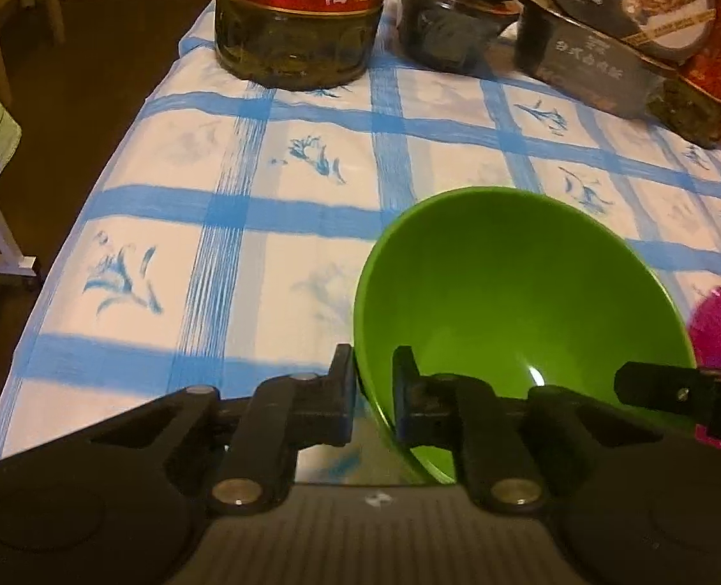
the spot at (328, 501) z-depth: 0.06 meters
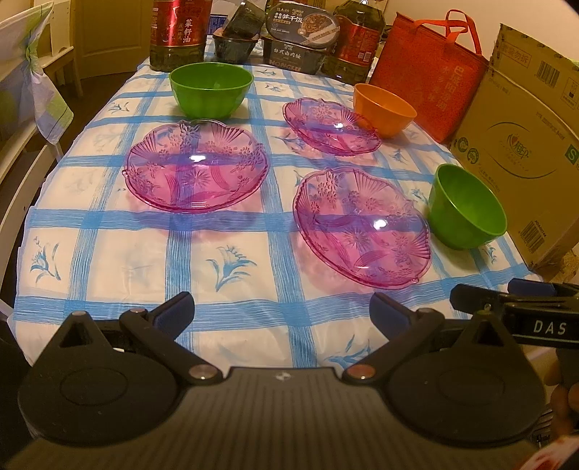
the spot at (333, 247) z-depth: 0.32 meters
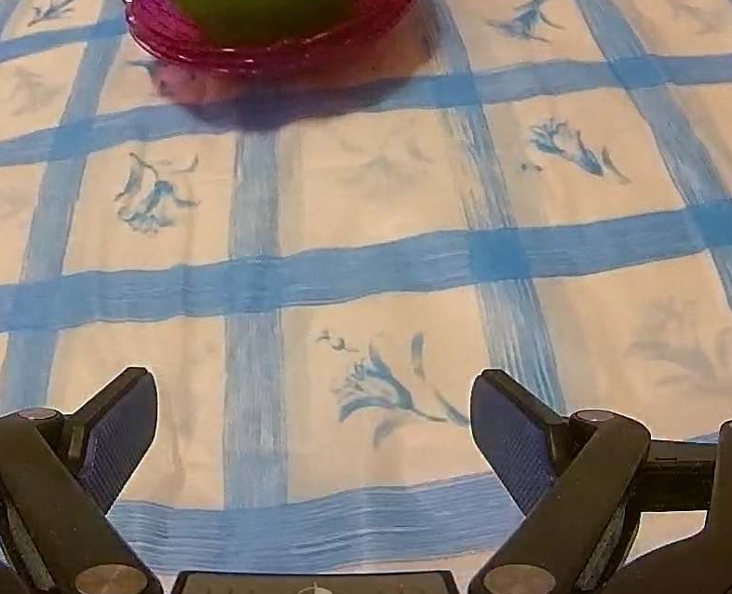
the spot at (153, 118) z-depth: 0.38 meters
